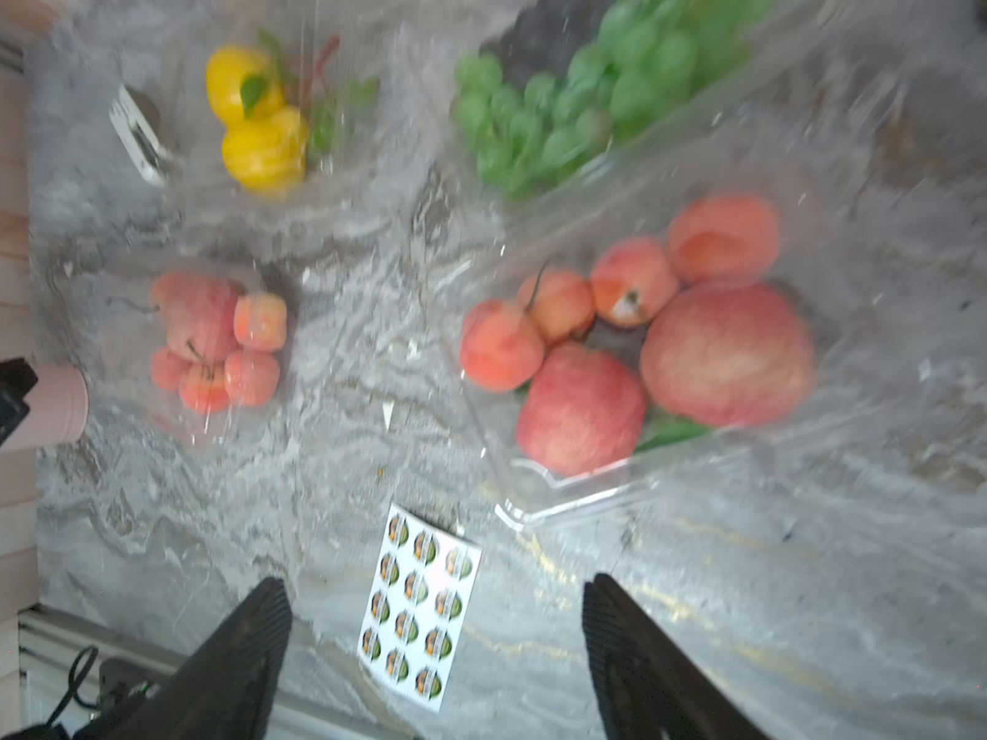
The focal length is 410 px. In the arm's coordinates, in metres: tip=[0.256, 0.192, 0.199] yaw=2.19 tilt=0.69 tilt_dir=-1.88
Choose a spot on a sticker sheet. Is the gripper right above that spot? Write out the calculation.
Sticker sheet: pixel (423, 576)
Going straight down, the gripper lands at: (572, 471)
Gap right in the image ~ -0.106 m
Gap up in the image ~ -0.080 m
Image right, in the arm's axes = (cos(yaw), sin(yaw)) = (cos(2.19), sin(2.19)) = (-0.580, 0.814)
Image up, in the arm's axes = (-sin(yaw), cos(yaw)) = (-0.814, -0.580)
Move = gap right * image right + gap up * image up = -0.106 * (-0.580, 0.814) + (-0.080) * (-0.814, -0.580) = (0.127, -0.040) m
New position = tip + move = (0.256, 0.192) + (0.127, -0.040) = (0.383, 0.152) m
Length of the move = sqrt(0.127**2 + (-0.040)**2) = 0.133 m
Lined up (within 0.02 m)? 0.133 >= 0.02, so no
